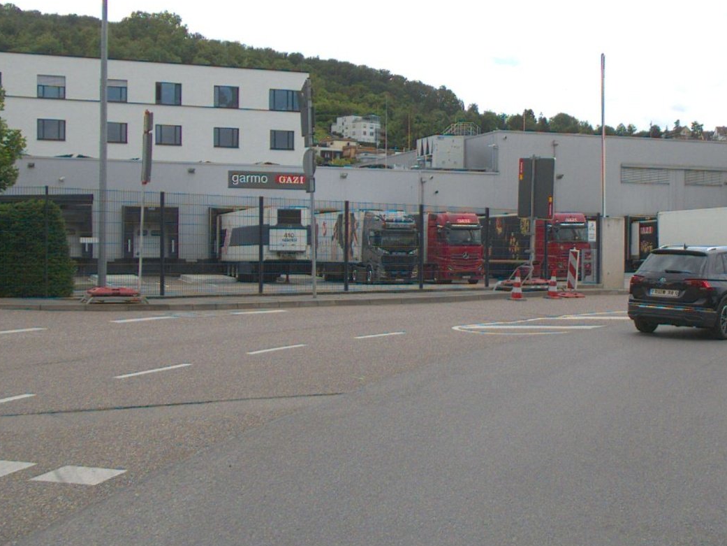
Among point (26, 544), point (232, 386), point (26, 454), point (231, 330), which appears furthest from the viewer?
point (231, 330)

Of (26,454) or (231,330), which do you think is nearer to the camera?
(26,454)

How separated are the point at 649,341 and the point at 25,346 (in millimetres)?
10006

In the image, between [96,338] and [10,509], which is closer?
[10,509]

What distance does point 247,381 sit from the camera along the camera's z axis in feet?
41.1

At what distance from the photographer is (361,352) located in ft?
51.6

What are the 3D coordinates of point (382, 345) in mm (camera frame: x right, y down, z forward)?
(286, 1029, 16786)

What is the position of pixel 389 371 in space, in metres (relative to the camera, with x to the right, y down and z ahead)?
(0.32, 1.13, 13.63)

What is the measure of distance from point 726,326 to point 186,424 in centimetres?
1311

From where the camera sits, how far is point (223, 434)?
30.0 ft

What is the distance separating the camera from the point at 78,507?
6686 millimetres

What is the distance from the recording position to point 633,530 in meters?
6.43

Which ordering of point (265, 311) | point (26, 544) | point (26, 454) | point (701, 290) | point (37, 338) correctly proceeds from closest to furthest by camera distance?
point (26, 544) < point (26, 454) < point (37, 338) < point (701, 290) < point (265, 311)

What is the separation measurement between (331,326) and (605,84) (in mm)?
18130

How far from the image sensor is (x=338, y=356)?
15.2m

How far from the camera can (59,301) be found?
21.7m

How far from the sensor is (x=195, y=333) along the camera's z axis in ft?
57.6

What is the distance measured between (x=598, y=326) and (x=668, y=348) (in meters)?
4.26

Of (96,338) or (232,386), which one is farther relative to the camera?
(96,338)

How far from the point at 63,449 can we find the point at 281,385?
3899 mm

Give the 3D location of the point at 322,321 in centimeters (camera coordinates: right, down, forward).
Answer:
(-72, 83, 2036)

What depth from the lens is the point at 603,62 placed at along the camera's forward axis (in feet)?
113

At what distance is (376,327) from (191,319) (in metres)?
3.27
